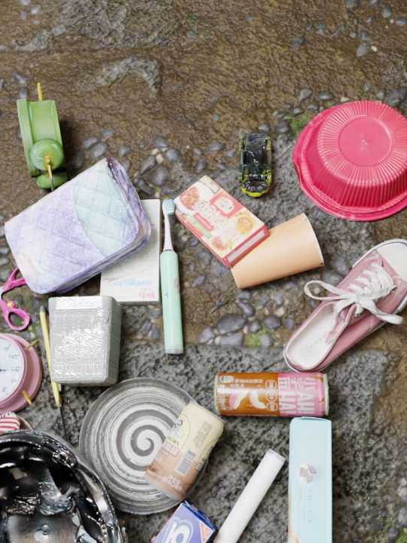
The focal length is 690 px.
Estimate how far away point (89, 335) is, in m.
0.906
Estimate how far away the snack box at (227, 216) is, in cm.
97.6
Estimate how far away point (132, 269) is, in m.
0.997
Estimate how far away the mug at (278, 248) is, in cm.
96.3
